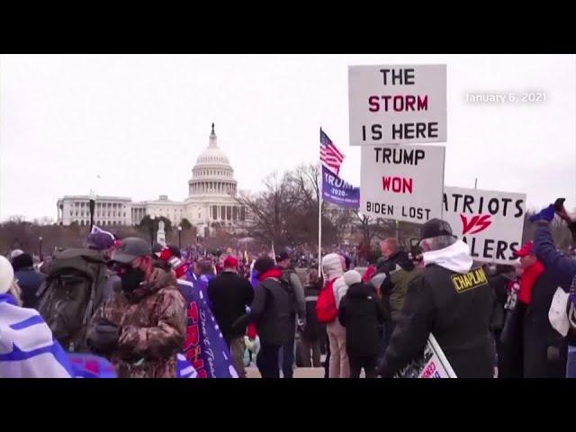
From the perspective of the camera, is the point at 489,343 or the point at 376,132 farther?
the point at 376,132

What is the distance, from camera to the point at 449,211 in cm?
631

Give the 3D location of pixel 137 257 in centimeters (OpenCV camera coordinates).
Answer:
(-88, 25, 411)

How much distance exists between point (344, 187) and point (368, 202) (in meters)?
8.30

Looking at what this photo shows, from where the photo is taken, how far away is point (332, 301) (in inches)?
298

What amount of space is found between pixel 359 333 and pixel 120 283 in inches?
137

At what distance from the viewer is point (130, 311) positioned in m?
4.10

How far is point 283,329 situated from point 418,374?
398 cm

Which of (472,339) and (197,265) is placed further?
(197,265)

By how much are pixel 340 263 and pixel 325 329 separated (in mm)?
2259

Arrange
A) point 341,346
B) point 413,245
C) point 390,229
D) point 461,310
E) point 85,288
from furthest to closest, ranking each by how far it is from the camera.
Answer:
point 390,229 > point 413,245 > point 341,346 > point 85,288 > point 461,310

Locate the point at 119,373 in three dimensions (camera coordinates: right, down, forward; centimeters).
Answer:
(-93, 87, 388)

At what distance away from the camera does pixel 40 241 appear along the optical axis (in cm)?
4559

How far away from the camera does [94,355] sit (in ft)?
11.4

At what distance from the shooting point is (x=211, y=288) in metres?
8.14

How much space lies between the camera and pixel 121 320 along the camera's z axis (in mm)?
4105

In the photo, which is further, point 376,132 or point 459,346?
point 376,132

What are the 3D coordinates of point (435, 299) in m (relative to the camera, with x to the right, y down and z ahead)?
(0.80, 0.45, 3.81)

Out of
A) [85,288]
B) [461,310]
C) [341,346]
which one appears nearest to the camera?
[461,310]

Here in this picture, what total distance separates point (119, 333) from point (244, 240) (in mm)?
55980

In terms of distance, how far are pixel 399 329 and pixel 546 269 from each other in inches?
62.4

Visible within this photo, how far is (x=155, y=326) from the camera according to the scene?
4.02 meters

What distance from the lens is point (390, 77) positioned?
6.22 metres
